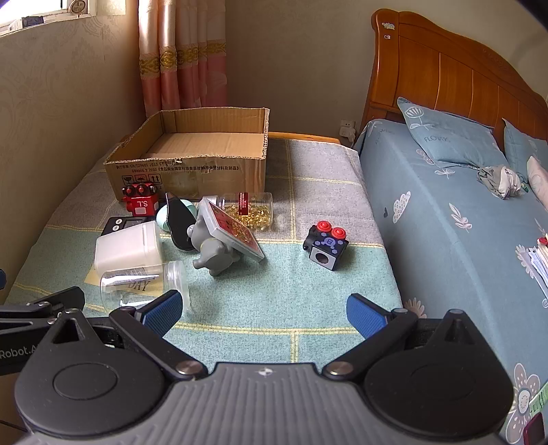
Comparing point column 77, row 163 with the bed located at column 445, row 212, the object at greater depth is the bed located at column 445, row 212.
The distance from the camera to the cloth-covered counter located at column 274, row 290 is 28.7 cm.
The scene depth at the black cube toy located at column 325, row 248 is 29.9 cm.
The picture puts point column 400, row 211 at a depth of 79.2 cm.
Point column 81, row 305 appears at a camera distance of 13.5 cm.
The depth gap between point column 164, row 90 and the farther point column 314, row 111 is 67.4 cm.
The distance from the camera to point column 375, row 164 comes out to 102.9 cm.
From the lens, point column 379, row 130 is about 99.0 cm away.
